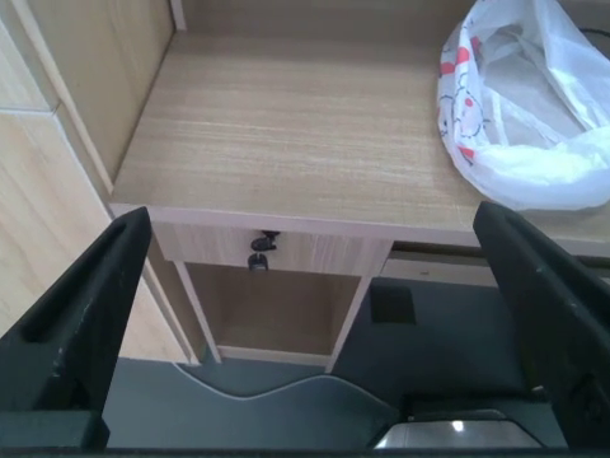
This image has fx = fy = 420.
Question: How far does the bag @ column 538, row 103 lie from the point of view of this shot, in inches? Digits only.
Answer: 22.2

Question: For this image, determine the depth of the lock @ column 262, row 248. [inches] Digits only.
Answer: 18.8

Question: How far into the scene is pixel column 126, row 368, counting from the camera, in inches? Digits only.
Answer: 40.7

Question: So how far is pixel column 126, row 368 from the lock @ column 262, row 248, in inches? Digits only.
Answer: 30.1

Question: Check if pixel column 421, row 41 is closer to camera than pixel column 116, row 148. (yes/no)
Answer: no

